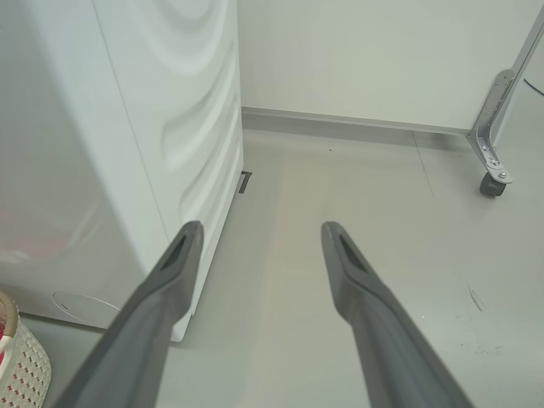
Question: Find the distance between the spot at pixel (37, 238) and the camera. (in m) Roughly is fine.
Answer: About 0.28 metres.

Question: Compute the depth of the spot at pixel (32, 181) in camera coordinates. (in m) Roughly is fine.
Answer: Roughly 0.22 metres.

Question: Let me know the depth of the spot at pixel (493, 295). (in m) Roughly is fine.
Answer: Close to 0.55 metres.

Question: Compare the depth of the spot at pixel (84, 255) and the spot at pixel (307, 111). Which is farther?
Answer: The spot at pixel (307, 111) is the more distant one.

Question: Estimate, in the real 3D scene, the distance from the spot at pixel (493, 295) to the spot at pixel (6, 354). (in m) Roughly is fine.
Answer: 0.73 metres or so.

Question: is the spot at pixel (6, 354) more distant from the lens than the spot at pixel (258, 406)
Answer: Nope.

